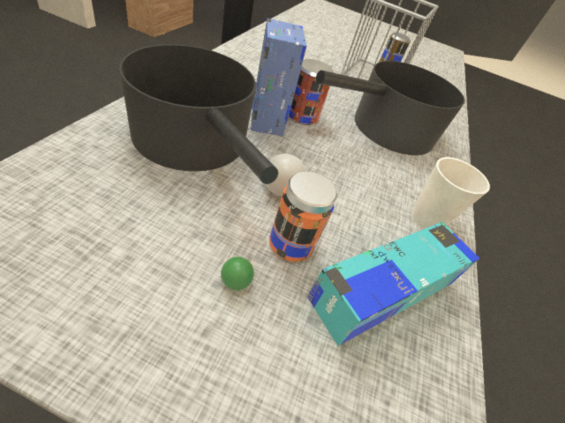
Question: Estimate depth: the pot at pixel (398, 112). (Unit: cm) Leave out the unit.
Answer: 64.6

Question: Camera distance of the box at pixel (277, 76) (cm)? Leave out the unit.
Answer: 56.1

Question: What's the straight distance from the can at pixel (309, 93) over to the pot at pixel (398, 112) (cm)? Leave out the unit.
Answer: 17.8

